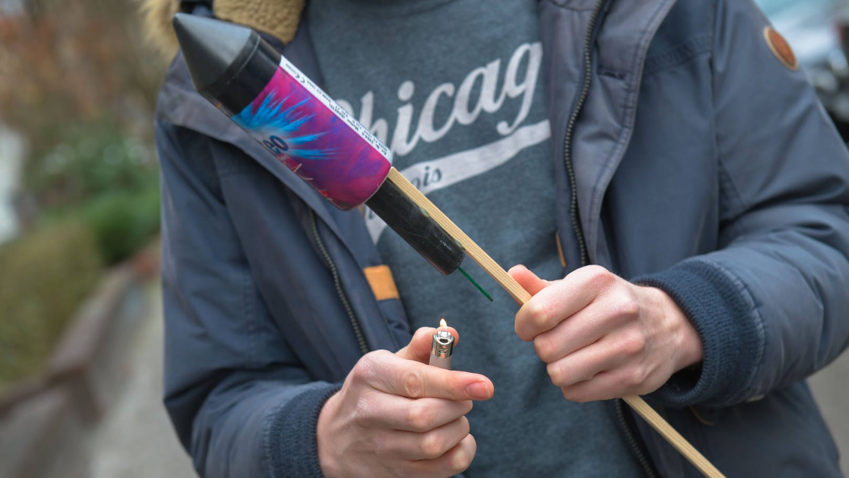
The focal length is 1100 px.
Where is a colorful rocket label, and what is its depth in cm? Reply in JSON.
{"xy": [316, 138], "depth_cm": 69.5}
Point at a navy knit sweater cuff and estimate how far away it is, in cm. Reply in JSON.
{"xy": [715, 333], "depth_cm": 78.7}
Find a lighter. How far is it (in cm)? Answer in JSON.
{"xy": [442, 348], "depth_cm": 70.6}
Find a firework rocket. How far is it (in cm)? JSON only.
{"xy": [306, 129], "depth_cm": 69.0}
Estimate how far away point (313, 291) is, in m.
0.904
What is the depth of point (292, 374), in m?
0.958
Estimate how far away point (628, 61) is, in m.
0.864
